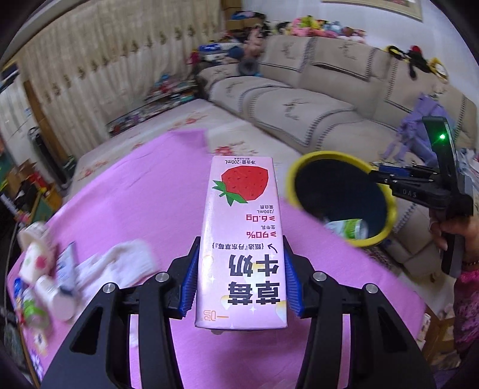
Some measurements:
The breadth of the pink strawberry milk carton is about 4.5 cm.
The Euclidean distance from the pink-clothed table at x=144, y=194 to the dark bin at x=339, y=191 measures 42.0 cm.
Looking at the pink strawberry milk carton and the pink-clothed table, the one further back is the pink-clothed table.
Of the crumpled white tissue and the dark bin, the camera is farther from the dark bin.
